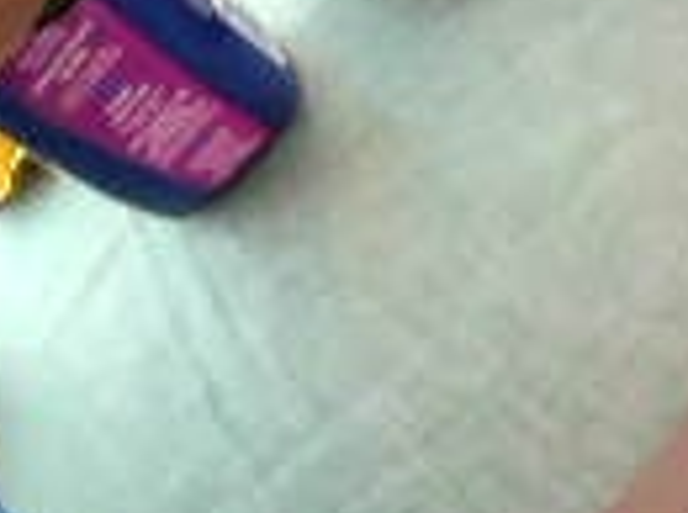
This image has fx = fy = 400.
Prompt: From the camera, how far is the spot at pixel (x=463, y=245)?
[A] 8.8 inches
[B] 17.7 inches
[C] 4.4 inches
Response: [C]

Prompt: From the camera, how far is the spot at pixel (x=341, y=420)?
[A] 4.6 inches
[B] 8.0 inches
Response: [A]

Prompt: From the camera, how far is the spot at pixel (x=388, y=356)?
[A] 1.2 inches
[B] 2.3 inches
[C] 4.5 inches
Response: [C]

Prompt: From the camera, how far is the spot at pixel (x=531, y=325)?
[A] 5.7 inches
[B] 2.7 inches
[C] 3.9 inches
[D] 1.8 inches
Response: [C]

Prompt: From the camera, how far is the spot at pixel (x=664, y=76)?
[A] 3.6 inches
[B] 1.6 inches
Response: [A]

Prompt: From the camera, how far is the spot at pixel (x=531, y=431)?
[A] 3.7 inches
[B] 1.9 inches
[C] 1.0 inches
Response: [A]

